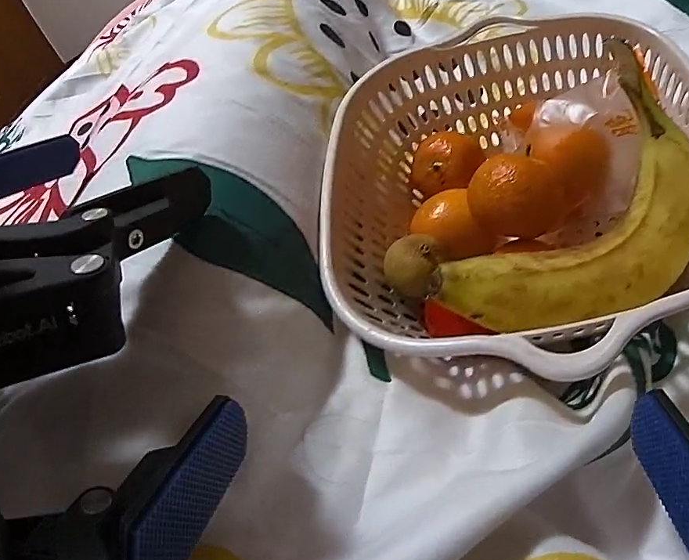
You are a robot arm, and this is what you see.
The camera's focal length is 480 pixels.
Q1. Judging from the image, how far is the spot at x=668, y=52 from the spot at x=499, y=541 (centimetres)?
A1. 20.8 centimetres

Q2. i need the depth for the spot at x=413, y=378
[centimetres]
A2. 16.0 centimetres

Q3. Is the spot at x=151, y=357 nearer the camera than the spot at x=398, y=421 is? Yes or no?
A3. yes

